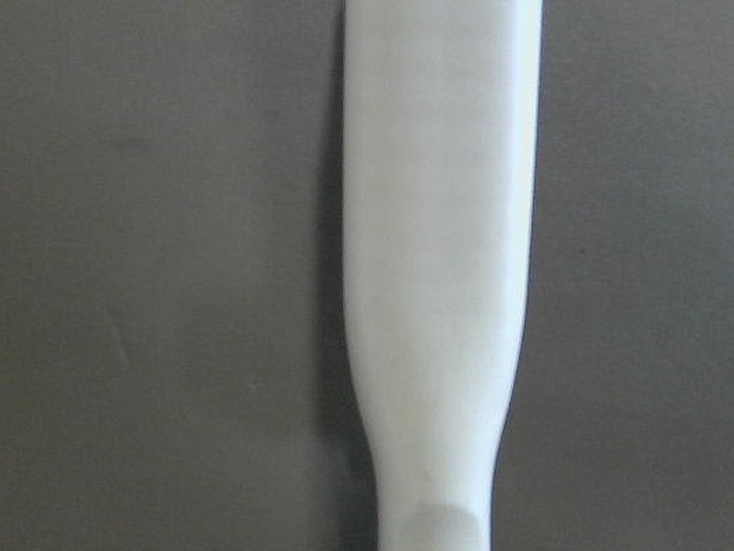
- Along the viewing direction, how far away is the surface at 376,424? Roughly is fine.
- Its depth is about 16 cm.
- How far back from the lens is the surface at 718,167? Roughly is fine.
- Looks like 21 cm.
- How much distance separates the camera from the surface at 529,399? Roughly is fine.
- About 22 cm from the camera.
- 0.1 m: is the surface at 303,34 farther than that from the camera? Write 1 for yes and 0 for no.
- 1
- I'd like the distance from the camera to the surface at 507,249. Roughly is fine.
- About 16 cm from the camera.
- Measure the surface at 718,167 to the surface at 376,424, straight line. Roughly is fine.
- Approximately 14 cm.
